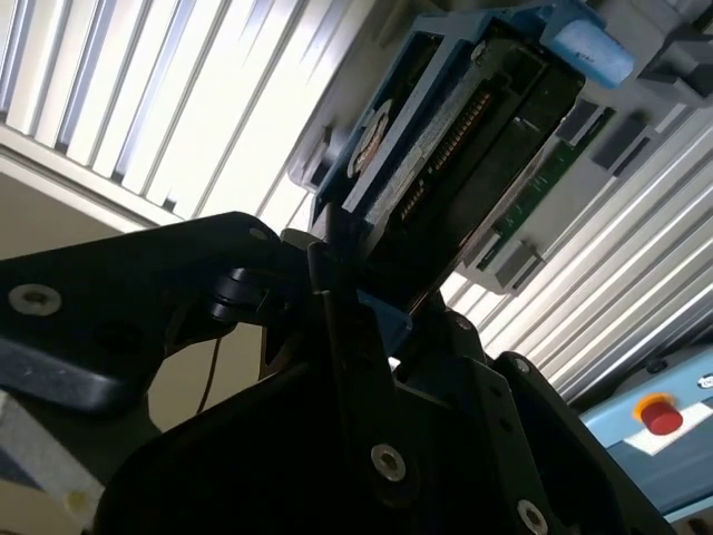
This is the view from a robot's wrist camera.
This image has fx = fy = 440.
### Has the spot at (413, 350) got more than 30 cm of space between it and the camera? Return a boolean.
False

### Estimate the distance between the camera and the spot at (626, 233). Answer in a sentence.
I'd estimate 35.1 cm.

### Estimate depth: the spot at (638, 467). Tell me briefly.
44.2 cm, roughly.

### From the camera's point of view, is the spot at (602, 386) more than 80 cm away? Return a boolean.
False

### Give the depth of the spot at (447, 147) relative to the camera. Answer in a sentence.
I'd estimate 12.0 cm.

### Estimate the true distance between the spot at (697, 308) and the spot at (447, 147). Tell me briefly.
Best guess: 39.5 cm.

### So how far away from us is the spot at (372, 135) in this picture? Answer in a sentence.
It's 18.8 cm away.

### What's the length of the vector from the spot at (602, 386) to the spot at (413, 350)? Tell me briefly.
39.5 cm or so.

